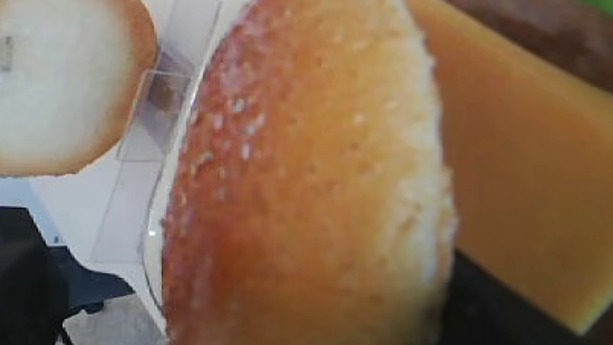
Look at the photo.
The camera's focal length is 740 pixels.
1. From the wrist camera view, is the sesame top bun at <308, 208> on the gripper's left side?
No
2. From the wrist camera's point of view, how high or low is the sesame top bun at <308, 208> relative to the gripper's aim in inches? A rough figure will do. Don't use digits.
Up: one inch
